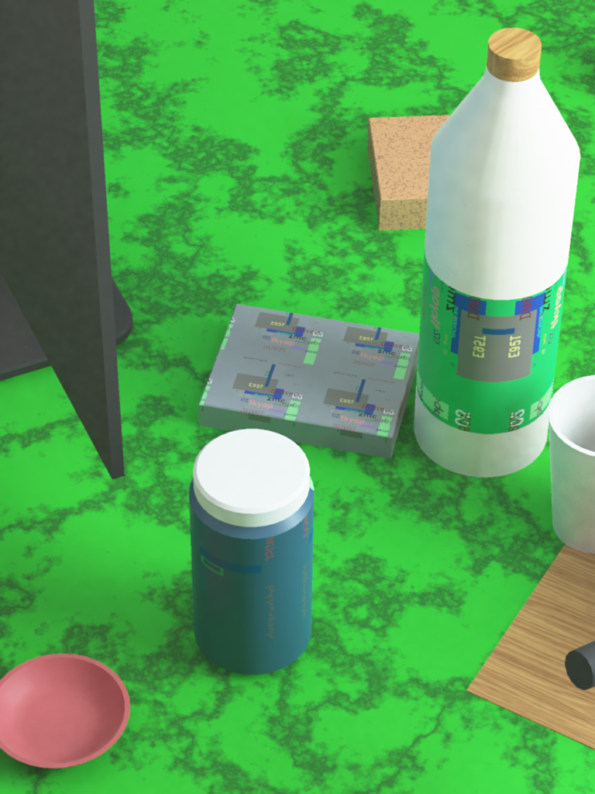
Q: The spot at pixel 361,711 — depth?
A: 1.38 m
Q: How much distance separates the camera from the bottle at 494,267?
A: 1.39 m
Q: What's the depth of the jar at 252,551 in this frame?
A: 1.31 m
Q: How much farther into the scene does the box at 311,380 lie than the spot at pixel 274,470?
A: 0.23 m
Q: Find the depth of the spot at pixel 353,384.
A: 1.54 m
Q: Taking depth into account, what's the distance between the spot at pixel 168,441 and the bowl at 61,710?
A: 0.23 m
Q: what is distance of the bowl at 61,710 to the camera
A: 1.37 m
